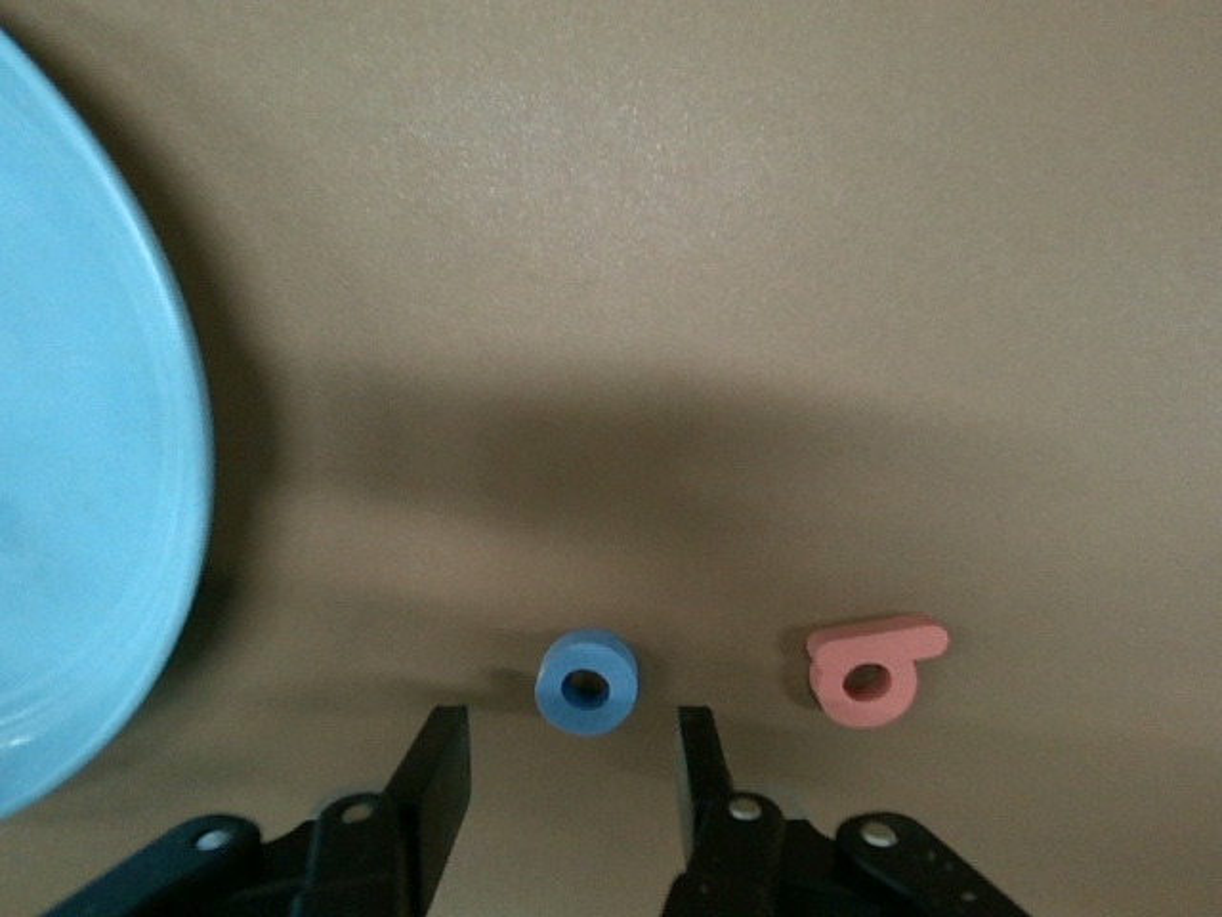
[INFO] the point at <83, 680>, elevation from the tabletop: 16 millimeters.
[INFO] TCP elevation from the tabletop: 22 millimeters.
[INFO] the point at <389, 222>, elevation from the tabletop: 0 millimeters.
